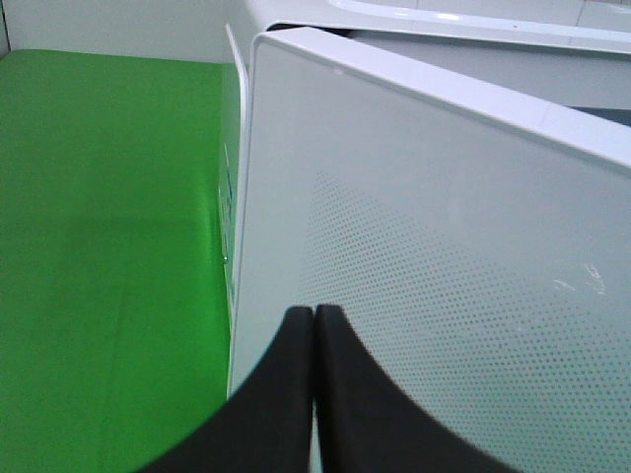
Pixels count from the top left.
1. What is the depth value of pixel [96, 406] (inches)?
The camera is 13.3 in from pixel [96, 406].
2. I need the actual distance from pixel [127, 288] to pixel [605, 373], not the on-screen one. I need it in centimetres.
It comes to 39.7 cm.
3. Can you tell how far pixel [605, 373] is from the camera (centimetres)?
That's 13.6 cm.
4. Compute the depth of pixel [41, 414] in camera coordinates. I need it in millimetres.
I'd say 329 mm.
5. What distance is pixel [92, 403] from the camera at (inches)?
I'd say 13.4 in.
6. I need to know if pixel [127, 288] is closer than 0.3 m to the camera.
No
